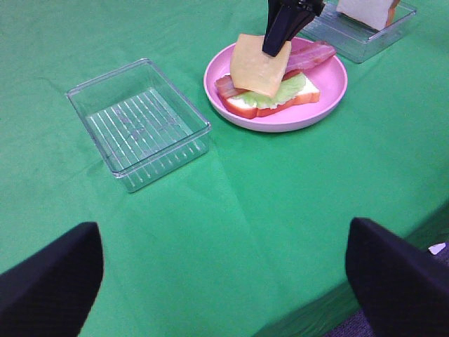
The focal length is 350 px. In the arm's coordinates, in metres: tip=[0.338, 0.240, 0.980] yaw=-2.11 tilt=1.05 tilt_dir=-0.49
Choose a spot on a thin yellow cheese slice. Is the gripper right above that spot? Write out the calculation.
Thin yellow cheese slice: at (257, 71)
Where the gripper would land: below the picture
Gap right in the picture ≈ 0.037 m
Gap up in the picture ≈ 0.340 m
Picture right, in the arm's axes = (cos(yaw), sin(yaw)) = (cos(-2.11), sin(-2.11)) = (-0.513, -0.858)
Picture up, in the arm's axes = (-sin(yaw), cos(yaw)) = (0.858, -0.513)
Move = gap right × picture right + gap up × picture up = 0.037 × (-0.513, -0.858) + 0.340 × (0.858, -0.513) = (0.273, -0.206) m
Target = tip + move = (0.338, 0.240) + (0.273, -0.206) = (0.611, 0.034) m
Length of the move = √(0.273² + (-0.206)²) = 0.342 m
Lined up (within 0.02 m)? 0.342 ≥ 0.02, so no
